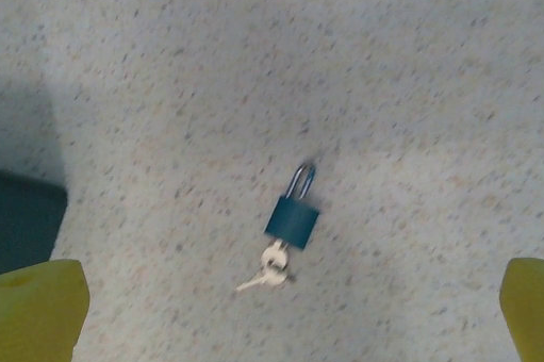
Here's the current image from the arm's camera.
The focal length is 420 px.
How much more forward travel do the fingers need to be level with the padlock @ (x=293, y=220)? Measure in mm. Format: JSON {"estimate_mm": 117}
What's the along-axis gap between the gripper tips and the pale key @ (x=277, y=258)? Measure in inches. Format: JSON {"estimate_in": 4.4}
